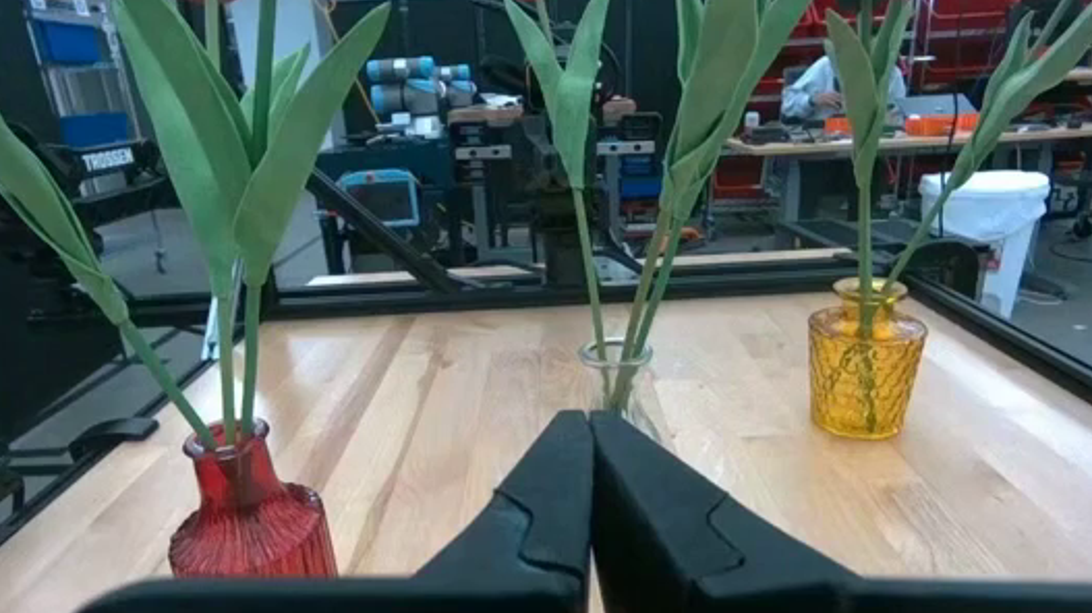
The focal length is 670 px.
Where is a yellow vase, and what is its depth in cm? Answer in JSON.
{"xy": [863, 365], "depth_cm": 43.6}
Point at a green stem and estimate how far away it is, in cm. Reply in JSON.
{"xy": [255, 293], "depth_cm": 23.1}
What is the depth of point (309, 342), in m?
0.696
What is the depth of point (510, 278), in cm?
81.0
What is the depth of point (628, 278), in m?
0.774
